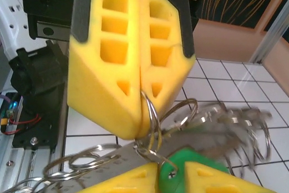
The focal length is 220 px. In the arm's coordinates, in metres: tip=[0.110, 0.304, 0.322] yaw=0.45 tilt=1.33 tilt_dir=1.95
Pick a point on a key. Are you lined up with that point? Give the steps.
Key: pixel (176, 179)
Where the gripper would land if lowered vertically: (172, 174)
Offset right in the image ≈ 0.000 m
Offset up in the image ≈ -0.004 m
Image right, in the arm's axes = (cos(yaw), sin(yaw)) = (cos(0.45), sin(0.45)) = (0.900, 0.435)
Image up, in the arm's axes = (-sin(yaw), cos(yaw)) = (-0.435, 0.900)
Move = offset right * image right + offset up * image up = 0.000 * (0.900, 0.435) + (-0.004) * (-0.435, 0.900) = (0.002, -0.004) m
Target = tip + move = (0.110, 0.304) + (0.002, -0.004) = (0.112, 0.300) m
Length of the move = sqrt(0.002^2 + (-0.004)^2) = 0.004 m
Lined up (within 0.02 m)? 0.004 < 0.02, so yes
